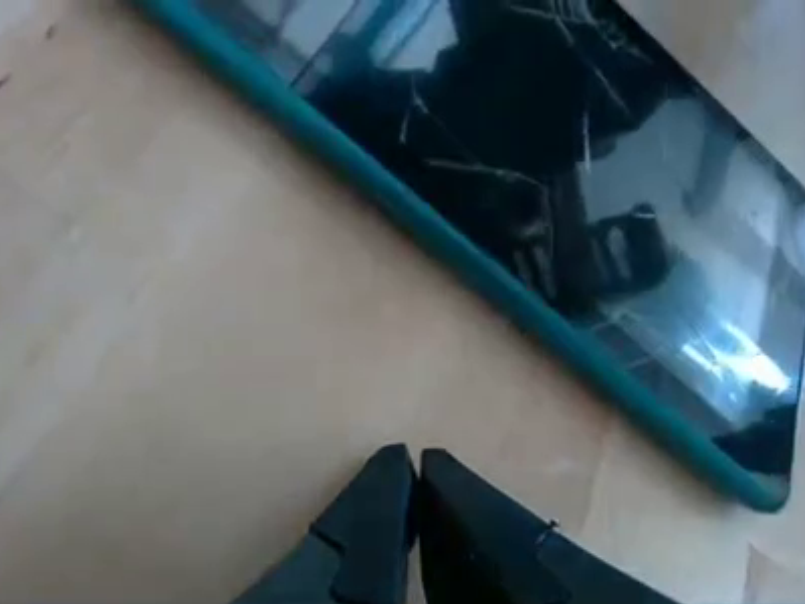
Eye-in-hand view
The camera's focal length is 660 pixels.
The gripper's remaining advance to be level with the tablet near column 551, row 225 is 4.2 cm.
